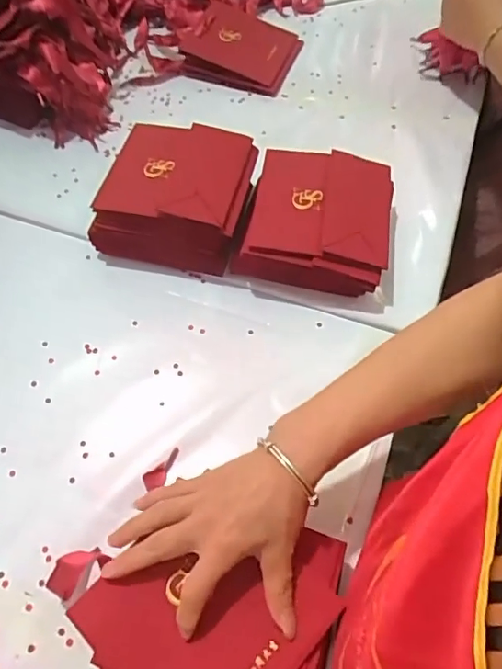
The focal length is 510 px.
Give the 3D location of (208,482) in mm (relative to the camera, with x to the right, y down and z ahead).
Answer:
(-31, 108, 376)

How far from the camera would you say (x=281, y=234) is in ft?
2.129

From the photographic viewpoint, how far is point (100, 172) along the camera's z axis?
64.0cm

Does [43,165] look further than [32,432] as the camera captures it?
Yes

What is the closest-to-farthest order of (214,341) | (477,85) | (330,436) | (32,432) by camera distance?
(330,436) → (32,432) → (214,341) → (477,85)

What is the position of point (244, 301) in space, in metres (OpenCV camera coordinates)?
(-0.007, -0.035, 0.547)

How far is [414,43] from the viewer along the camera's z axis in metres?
0.758

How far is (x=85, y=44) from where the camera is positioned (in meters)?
0.667

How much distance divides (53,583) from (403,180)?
2.123ft

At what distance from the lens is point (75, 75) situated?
622mm

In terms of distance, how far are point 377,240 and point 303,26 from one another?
1.632 feet

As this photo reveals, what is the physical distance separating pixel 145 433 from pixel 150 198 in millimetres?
232

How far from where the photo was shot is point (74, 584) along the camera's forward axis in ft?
1.242

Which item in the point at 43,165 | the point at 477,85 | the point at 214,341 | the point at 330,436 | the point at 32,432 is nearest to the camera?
the point at 330,436

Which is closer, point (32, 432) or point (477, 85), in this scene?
point (32, 432)

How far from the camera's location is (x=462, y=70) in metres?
0.726

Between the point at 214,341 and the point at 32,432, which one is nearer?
the point at 32,432

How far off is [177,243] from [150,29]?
472mm

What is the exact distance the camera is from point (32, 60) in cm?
59.7

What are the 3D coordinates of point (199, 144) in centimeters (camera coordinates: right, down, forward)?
(-5.6, -20.9, 56.4)

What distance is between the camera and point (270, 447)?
1.159 feet

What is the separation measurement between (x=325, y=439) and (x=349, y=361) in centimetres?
18.1

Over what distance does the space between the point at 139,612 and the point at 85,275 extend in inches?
13.66
